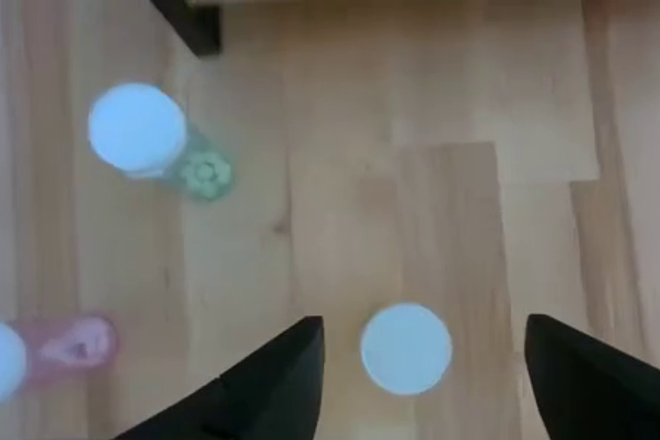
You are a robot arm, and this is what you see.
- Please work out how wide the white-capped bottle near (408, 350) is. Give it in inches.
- 1.1in.
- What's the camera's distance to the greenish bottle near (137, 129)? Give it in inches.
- 5.5in.
